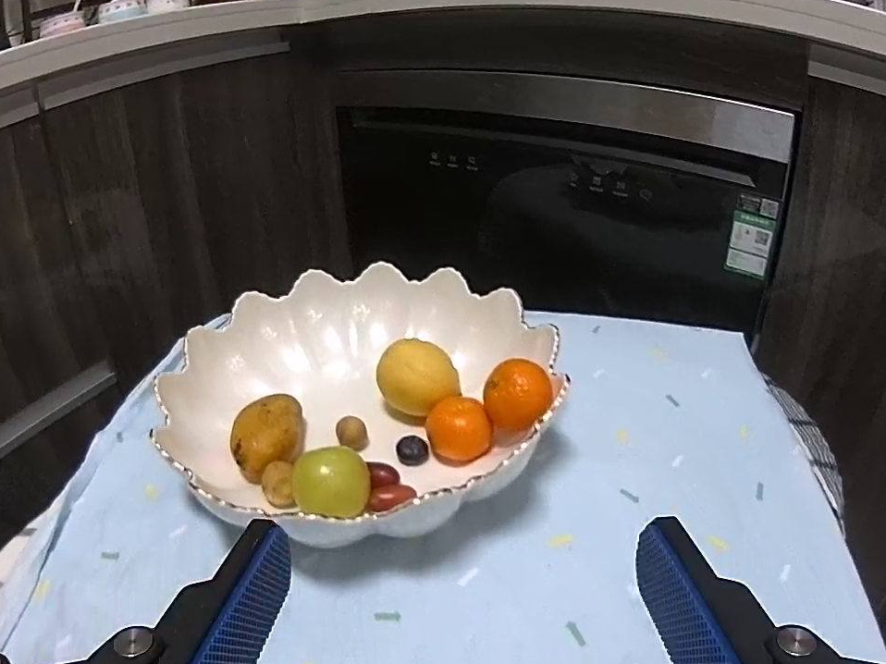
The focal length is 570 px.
xyz of the green apple relative to the camera, in millimetres, axes x right, y up, z backward. Answer: (-74, -61, -312)
how far is the mango from the camera along each axis (x right, y up, z backward)? give three numbers in millimetres. Answer: (-124, -41, -348)
quick one: x, y, z of the yellow lemon from the camera in millimetres? axes x right, y up, z backward. Answer: (-29, -3, -384)
